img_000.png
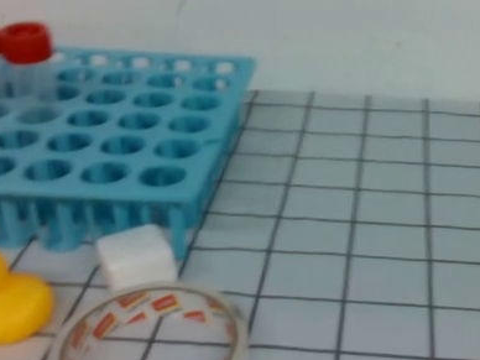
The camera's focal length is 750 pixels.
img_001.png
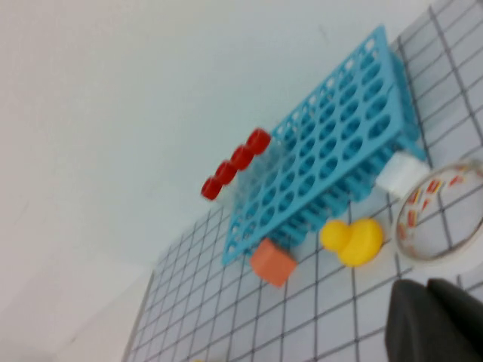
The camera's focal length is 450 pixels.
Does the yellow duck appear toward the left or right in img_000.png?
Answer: left
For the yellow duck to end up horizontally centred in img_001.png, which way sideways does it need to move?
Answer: left
